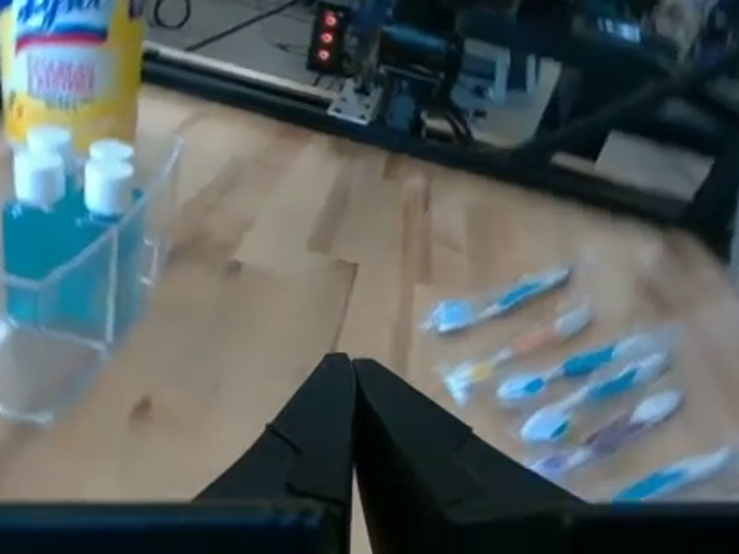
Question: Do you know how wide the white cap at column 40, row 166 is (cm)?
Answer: Looks like 2.2 cm.

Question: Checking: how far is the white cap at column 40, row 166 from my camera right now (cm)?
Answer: Roughly 27.1 cm.

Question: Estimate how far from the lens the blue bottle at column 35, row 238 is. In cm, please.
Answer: The blue bottle at column 35, row 238 sits about 27.7 cm away.

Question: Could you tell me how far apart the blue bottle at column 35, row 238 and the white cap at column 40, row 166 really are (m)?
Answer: 0.034 m or so.

